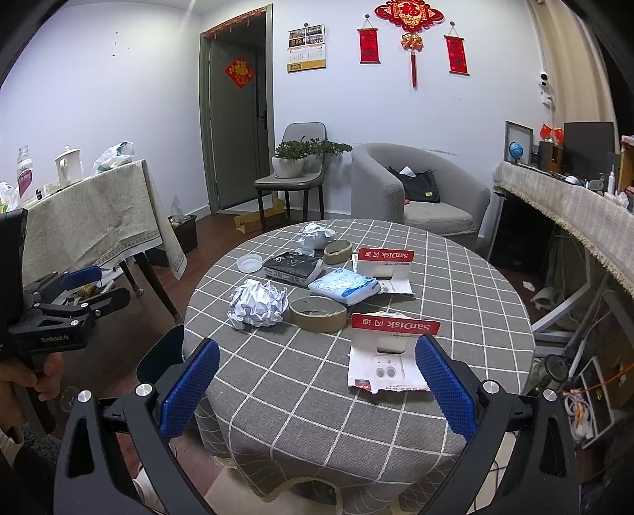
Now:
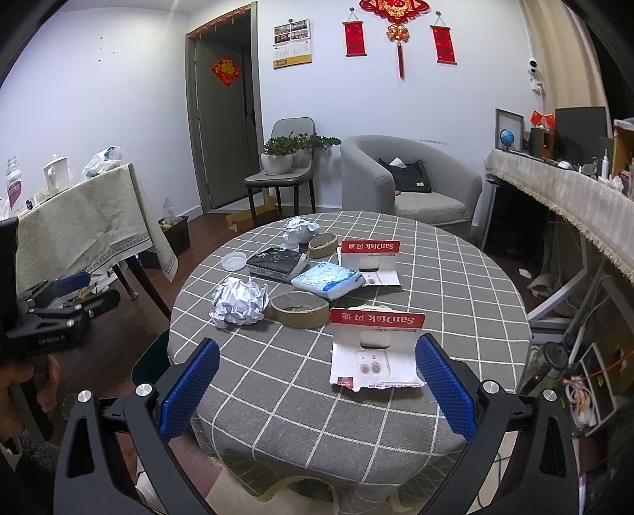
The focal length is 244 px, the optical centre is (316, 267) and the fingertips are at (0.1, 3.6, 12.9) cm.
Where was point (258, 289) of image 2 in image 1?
[277, 292]
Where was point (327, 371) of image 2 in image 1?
[344, 374]
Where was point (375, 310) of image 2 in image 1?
[393, 317]
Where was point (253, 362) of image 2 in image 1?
[271, 364]
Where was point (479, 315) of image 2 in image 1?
[487, 325]
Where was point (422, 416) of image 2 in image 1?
[433, 418]
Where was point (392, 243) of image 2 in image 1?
[406, 253]
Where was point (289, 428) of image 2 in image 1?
[307, 428]
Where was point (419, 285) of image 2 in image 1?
[430, 294]
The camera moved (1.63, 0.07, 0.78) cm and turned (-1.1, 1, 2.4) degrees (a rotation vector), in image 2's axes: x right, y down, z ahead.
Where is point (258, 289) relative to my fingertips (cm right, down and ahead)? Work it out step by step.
Match in image 1: (277, 292)
Lens distortion: too large to triangulate
Depth ≈ 26.1 cm
Right of the camera ≈ -6.4 cm
Down from the camera ≈ 2.4 cm
From the fingertips = (right, down, depth) - fingertips = (-6.4, 2.4, 26.1) - (0.1, 3.6, 12.9) = (-6.5, -1.2, 13.2) cm
Would the fingertips close on that exact spot? no
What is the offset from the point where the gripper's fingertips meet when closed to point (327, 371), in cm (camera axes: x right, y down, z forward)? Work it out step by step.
Match in image 1: (344, 374)
Lens distortion: too large to triangulate
Depth ≈ 19.7 cm
Right of the camera ≈ 0.9 cm
Down from the camera ≈ 9.1 cm
From the fingertips = (right, down, depth) - fingertips = (0.9, 9.1, 19.7) - (0.1, 3.6, 12.9) = (0.8, 5.5, 6.8) cm
Would the fingertips close on that exact spot? no
